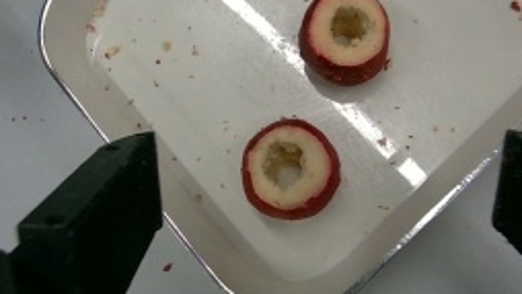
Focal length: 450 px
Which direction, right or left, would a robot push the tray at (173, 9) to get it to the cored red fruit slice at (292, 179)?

right

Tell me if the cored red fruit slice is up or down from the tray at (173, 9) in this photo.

down

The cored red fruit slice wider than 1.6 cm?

yes

